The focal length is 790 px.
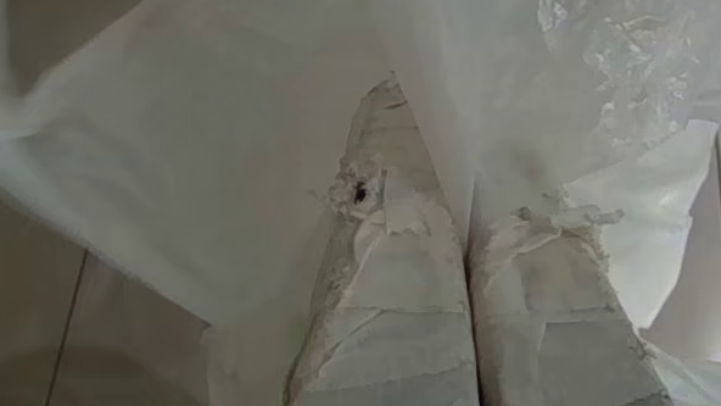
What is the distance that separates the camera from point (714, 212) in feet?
2.419

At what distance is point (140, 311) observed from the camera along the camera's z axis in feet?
2.464

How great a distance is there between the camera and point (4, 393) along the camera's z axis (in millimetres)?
733

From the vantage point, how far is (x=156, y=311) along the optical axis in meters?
0.748

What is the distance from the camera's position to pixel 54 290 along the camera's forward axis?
2.510 feet

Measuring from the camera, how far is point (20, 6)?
893 mm

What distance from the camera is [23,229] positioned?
0.788m
